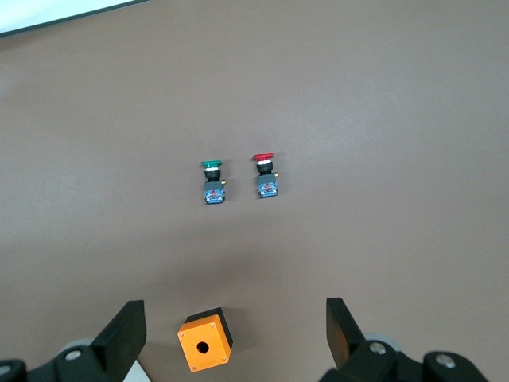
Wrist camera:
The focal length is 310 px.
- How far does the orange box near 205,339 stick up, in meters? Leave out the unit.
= 0.06
